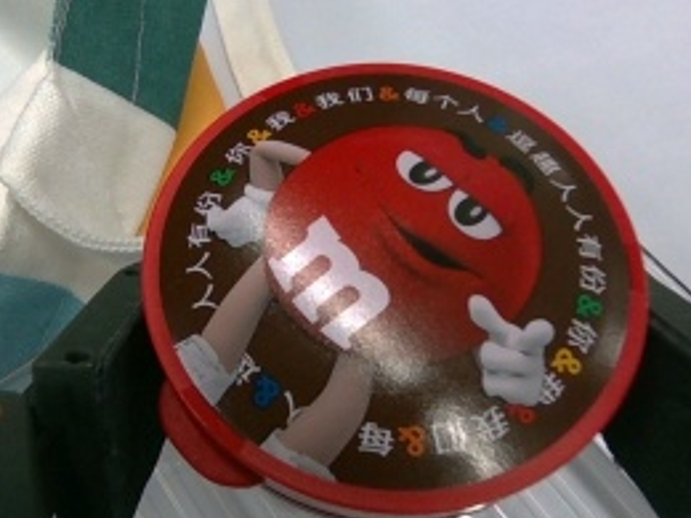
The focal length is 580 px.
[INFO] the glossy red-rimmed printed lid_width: 6.7 centimeters
